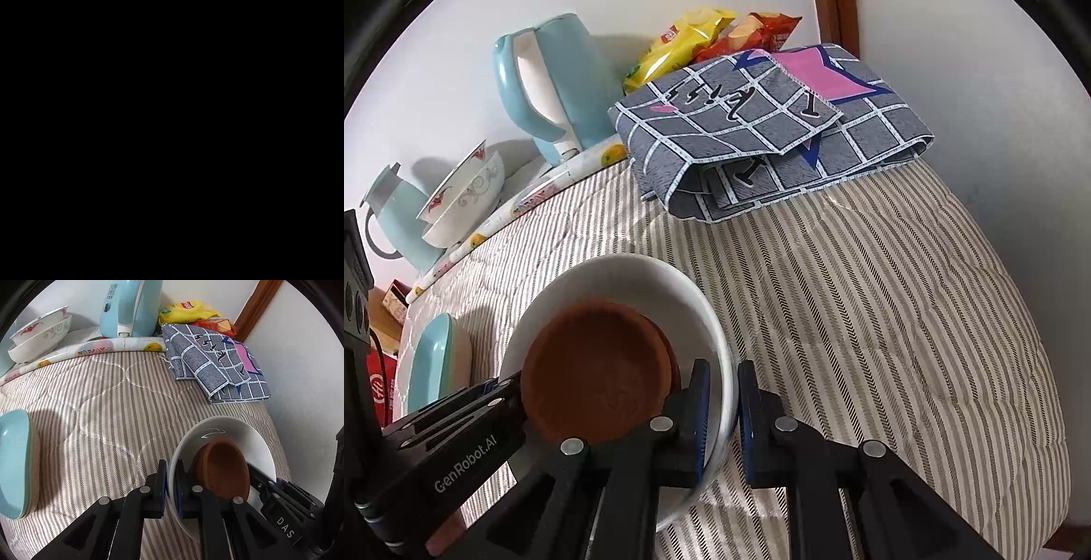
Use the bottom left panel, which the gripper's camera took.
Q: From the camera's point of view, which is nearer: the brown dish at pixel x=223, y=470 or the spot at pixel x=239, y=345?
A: The brown dish at pixel x=223, y=470.
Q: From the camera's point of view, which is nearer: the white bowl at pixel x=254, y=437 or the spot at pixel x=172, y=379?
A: The white bowl at pixel x=254, y=437.
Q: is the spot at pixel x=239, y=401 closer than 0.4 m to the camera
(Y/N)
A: Y.
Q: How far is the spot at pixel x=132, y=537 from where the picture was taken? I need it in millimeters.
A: Roughly 42 mm.
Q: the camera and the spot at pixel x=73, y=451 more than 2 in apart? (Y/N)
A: Y.
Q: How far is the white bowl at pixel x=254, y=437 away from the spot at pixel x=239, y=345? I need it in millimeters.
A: Roughly 280 mm.
